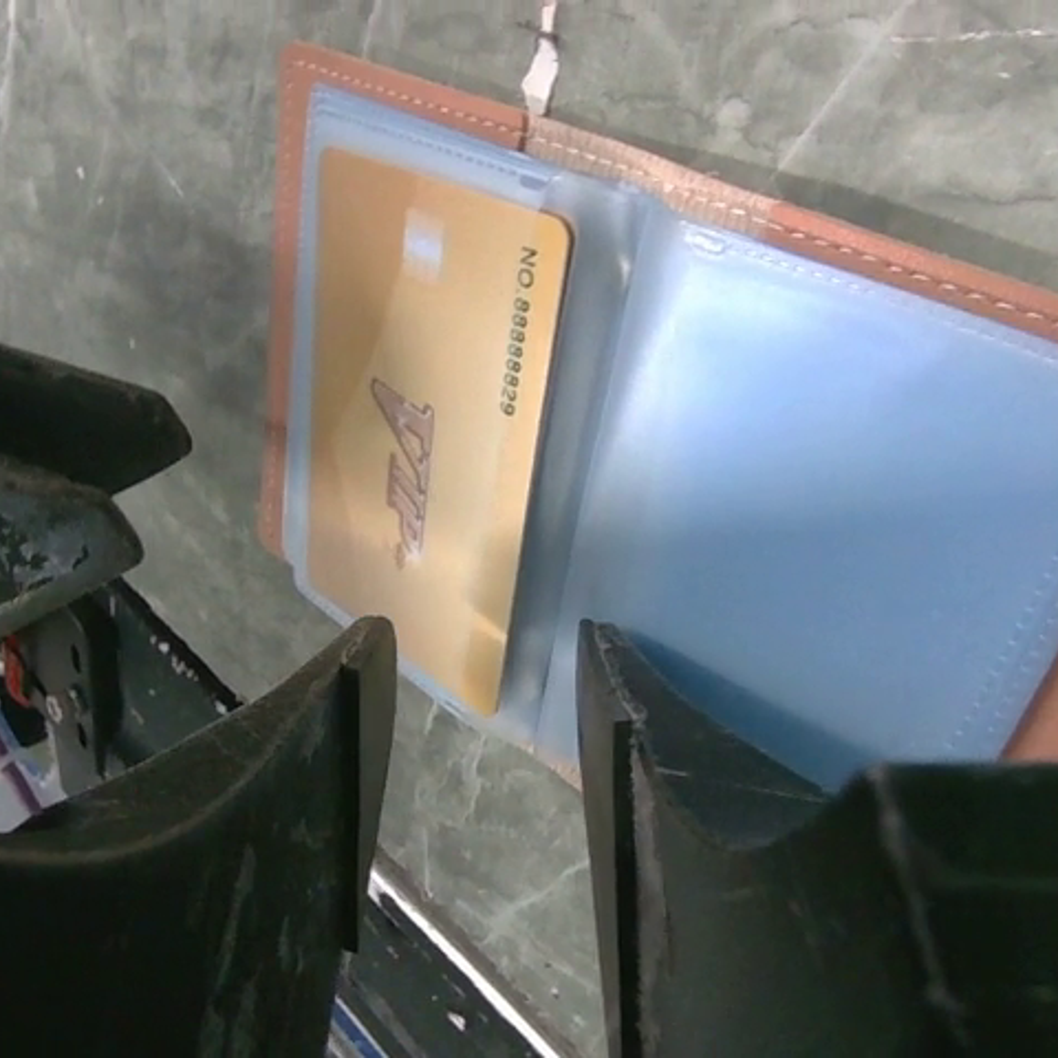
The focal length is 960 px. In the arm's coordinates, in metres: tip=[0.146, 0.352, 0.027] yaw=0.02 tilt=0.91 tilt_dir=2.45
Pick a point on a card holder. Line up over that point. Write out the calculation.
Card holder: at (851, 446)
Where the gripper would land: (523, 628)
Error right in the image ≈ 0.051 m
Error up in the image ≈ 0.039 m
Image right, in the arm's axes = (cos(yaw), sin(yaw)) = (cos(0.02), sin(0.02)) = (1.000, 0.020)
Image up, in the arm's axes = (-sin(yaw), cos(yaw)) = (-0.020, 1.000)
Move = error right × image right + error up × image up = 0.051 × (1.000, 0.020) + 0.039 × (-0.020, 1.000) = (0.050, 0.040) m
New position = tip + move = (0.146, 0.352) + (0.050, 0.040) = (0.196, 0.392) m
Distance to move = √(0.050² + 0.040²) = 0.064 m
Lined up already (within 0.02 m)? 0.064 ≥ 0.02, so no
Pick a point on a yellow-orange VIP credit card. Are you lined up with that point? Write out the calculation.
Yellow-orange VIP credit card: at (444, 258)
Where the gripper would land: (523, 628)
Error right in the image ≈ -0.012 m
Error up in the image ≈ 0.057 m
Image right, in the arm's axes = (cos(yaw), sin(yaw)) = (cos(0.02), sin(0.02)) = (1.000, 0.020)
Image up, in the arm's axes = (-sin(yaw), cos(yaw)) = (-0.020, 1.000)
Move = error right × image right + error up × image up = -0.012 × (1.000, 0.020) + 0.057 × (-0.020, 1.000) = (-0.013, 0.057) m
New position = tip + move = (0.146, 0.352) + (-0.013, 0.057) = (0.133, 0.409) m
Distance to move = √((-0.013)² + 0.057²) = 0.058 m
Lined up (within 0.02 m)? 0.058 ≥ 0.02, so no
